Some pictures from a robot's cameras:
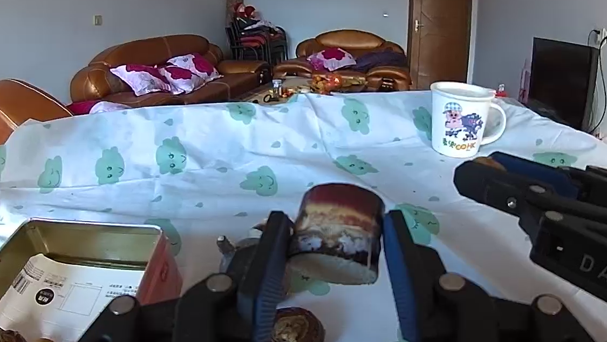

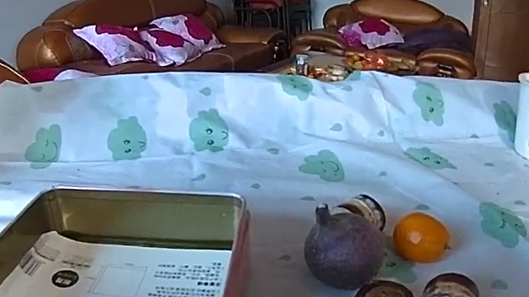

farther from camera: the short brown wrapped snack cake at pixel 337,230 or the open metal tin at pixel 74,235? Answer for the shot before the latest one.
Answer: open metal tin
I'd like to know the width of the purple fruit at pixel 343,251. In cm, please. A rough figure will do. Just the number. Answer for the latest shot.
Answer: 5
